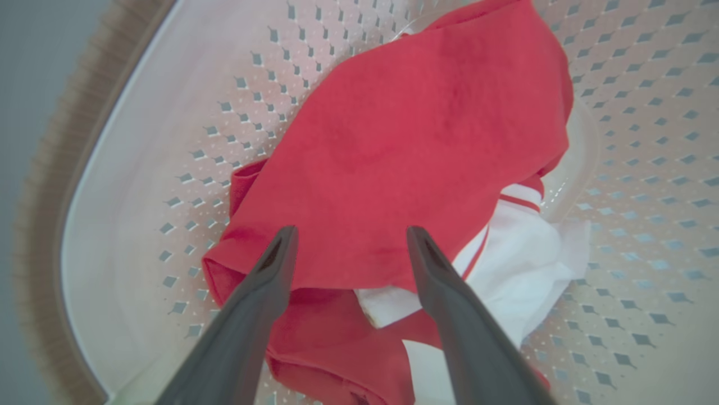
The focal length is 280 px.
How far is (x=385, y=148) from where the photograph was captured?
14.4 cm

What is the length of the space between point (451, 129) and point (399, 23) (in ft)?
0.345

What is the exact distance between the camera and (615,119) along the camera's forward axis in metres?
0.162

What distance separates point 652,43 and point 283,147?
192 mm

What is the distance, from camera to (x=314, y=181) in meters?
0.147

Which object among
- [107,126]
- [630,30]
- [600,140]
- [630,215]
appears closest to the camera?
[107,126]

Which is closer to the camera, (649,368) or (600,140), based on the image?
(649,368)

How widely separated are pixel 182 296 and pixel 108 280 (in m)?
0.040

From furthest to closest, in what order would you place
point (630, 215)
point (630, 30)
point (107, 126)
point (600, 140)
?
point (600, 140) → point (630, 215) → point (630, 30) → point (107, 126)

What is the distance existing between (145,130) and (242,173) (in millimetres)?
72

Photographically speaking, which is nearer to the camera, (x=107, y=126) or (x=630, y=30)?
(x=107, y=126)

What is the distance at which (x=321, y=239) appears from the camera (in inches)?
5.37

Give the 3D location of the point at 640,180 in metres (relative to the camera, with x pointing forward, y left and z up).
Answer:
(0.150, -0.159, 0.008)

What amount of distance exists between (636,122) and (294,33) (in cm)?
19.3

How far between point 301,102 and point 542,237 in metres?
0.161

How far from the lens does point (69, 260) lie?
9.6cm

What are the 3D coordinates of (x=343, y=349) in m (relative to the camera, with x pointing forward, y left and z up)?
(0.128, 0.007, -0.072)

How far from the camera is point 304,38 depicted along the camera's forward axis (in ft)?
0.463

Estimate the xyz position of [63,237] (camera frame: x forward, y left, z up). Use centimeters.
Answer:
(9.2, 10.3, -1.5)

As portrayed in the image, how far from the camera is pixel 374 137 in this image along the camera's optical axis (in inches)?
5.73

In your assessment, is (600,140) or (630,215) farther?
(600,140)

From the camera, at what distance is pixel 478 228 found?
13.2 cm

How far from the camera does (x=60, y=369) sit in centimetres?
8.9
